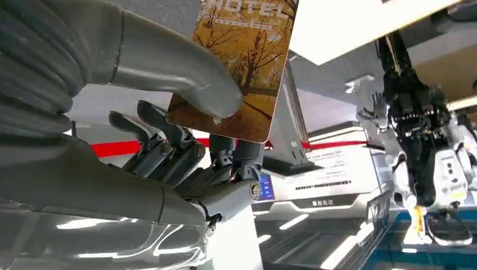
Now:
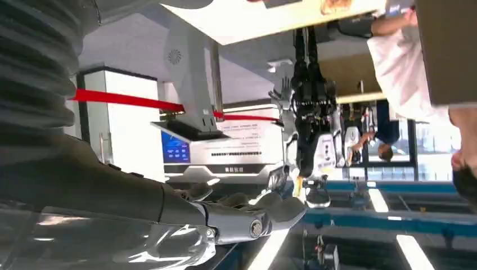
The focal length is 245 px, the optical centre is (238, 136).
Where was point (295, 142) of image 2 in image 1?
[404, 163]
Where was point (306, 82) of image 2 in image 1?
[402, 93]
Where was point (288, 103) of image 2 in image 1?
[385, 120]
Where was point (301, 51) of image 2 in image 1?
[388, 60]
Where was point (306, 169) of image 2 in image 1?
[425, 195]
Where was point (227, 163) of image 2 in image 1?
[314, 196]
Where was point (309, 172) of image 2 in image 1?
[430, 200]
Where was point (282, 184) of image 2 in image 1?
[385, 216]
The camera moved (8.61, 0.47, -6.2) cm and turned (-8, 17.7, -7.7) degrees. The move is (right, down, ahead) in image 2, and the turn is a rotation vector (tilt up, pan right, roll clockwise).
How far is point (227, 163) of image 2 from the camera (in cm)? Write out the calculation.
Match in image 1: (314, 196)
Lens distortion: small
Corrected for the turn = (314, 196) rotated by (8, -17.7, 7.7) degrees = (229, 163)
Disparity in x = 229 - 227 = 2 px, too small to triangulate
Estimated depth ≈ 791.1 cm
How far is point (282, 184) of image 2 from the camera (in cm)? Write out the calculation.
Match in image 1: (385, 216)
Lens distortion: small
Corrected for the turn = (385, 216) rotated by (8, -17.7, 7.7) degrees = (285, 184)
Disparity in x = 285 - 282 = 3 px, too small to triangulate
Estimated depth ≈ 576.6 cm
